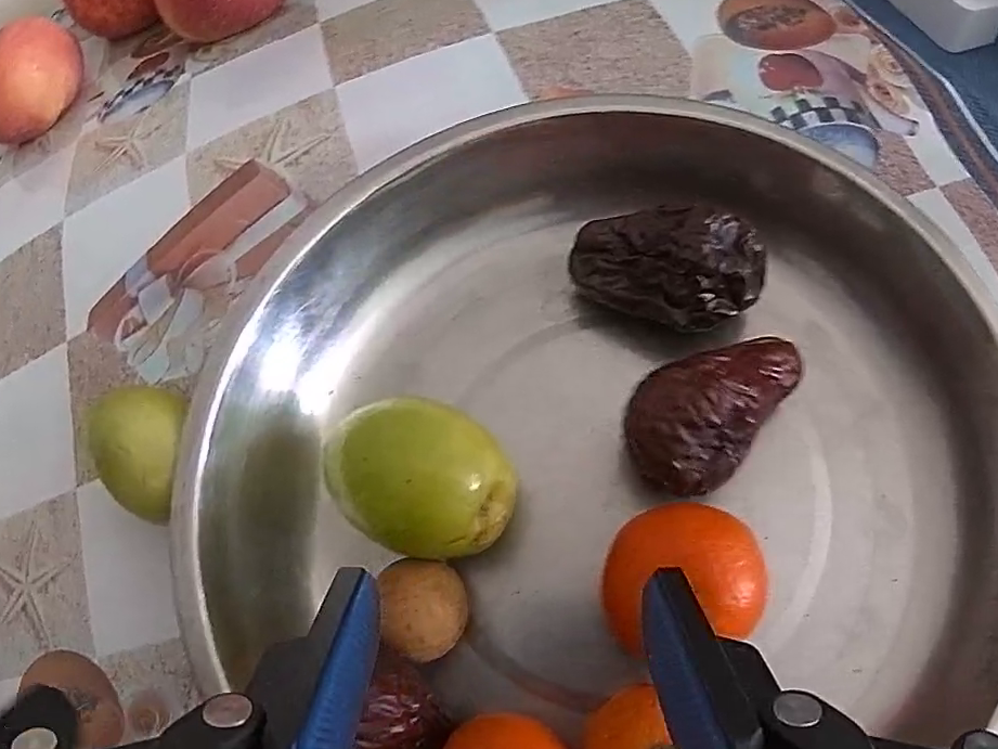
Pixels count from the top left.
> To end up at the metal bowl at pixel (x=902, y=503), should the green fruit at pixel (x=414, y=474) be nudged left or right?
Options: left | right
right
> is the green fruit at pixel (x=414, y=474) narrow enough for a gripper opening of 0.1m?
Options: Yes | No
Yes
